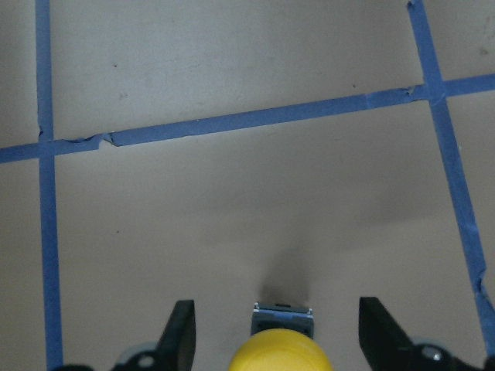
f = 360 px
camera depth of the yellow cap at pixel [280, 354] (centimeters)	13.0
